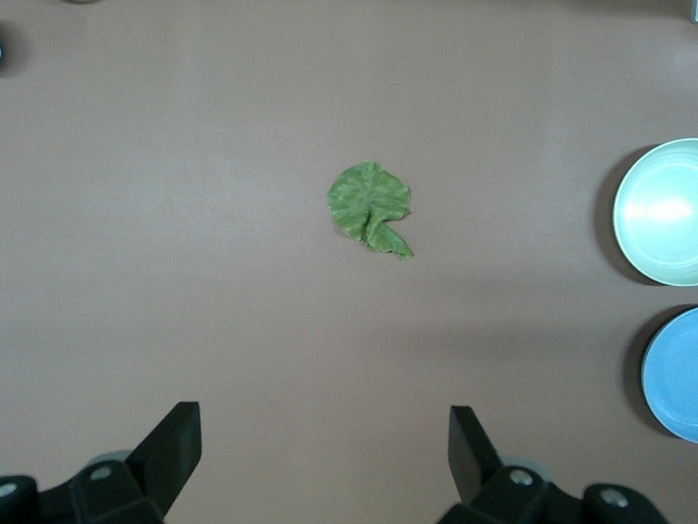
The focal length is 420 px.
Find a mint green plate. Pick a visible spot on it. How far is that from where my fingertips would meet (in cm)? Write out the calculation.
Where the fingertips would meet: at (325, 426), depth ~ 16.4 cm
Mint green plate: at (656, 210), depth ~ 58.2 cm
Forward = object depth - fingertip depth = 58.2 - 16.4 = 41.8 cm
Right of the fingertips ~ 43.2 cm
Down from the fingertips ~ -14.1 cm
Total distance = sqrt(forward**2 + right**2 + down**2) = sqrt(41.8**2 + 43.2**2 + (-14.1)**2) = 61.7 cm
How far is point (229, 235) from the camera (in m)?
0.602
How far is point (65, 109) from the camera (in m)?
0.594
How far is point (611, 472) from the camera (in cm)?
61.5
